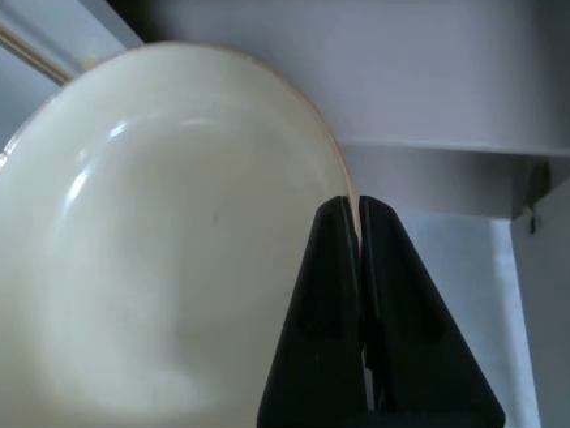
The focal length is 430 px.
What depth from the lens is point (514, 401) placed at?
2.291ft

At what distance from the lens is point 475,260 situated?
75.0cm

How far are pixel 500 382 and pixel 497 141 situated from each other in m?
0.514

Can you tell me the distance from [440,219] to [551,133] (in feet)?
1.331

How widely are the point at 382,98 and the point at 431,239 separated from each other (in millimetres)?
423

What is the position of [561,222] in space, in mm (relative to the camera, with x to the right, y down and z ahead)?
(320, 10, 463)

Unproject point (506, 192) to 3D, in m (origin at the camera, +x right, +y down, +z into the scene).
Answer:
(0.349, -0.034, 0.641)

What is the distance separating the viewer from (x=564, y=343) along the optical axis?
47.6 cm

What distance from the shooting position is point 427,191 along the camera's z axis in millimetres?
677

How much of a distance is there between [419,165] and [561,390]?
1.234ft

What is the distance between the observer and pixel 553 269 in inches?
19.38

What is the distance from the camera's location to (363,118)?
1.399 feet

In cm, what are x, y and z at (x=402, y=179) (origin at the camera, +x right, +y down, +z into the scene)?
(19.5, -5.6, 68.8)

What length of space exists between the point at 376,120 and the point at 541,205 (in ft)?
0.872

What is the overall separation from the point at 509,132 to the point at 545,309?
0.275 m

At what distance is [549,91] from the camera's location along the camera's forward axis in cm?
37.7

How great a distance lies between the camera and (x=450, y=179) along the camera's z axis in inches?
26.32

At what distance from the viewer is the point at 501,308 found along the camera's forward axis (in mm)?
728
